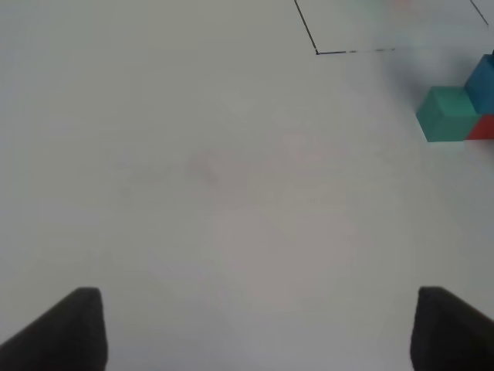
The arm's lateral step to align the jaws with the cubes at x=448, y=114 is 19 cm to the right.
